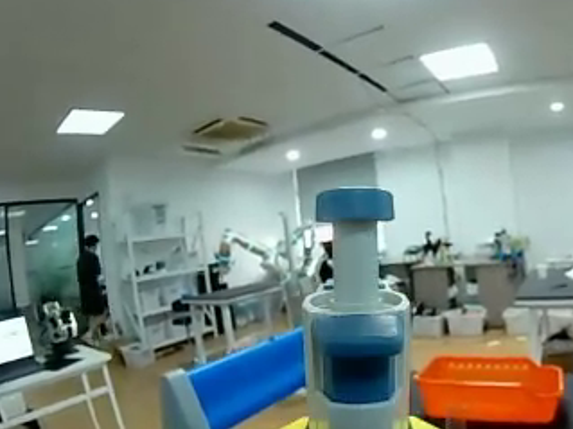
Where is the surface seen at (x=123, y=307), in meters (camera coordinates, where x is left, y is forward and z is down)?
(2.166, 4.556, 1.113)

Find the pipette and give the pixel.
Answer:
[358,368]

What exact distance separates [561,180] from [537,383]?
487.4 centimetres

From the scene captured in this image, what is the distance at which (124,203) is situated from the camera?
4.714 meters

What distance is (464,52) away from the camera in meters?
2.745

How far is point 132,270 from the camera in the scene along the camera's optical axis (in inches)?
170.00

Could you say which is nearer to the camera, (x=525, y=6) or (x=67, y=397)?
(x=525, y=6)

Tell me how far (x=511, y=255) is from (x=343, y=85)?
2.489 metres

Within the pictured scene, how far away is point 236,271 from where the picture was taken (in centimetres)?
563.8

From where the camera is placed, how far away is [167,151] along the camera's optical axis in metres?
4.997

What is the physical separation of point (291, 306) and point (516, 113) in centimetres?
356.6

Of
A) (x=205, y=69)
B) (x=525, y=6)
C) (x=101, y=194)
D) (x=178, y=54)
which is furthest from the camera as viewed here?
(x=101, y=194)

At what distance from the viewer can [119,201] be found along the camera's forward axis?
466.0 cm

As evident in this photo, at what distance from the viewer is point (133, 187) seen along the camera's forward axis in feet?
15.877

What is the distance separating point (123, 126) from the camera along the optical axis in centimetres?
382.6

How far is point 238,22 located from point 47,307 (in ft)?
6.722

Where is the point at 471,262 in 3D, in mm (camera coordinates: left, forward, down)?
(-1999, 3778, 492)

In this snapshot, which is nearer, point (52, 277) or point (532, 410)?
point (532, 410)
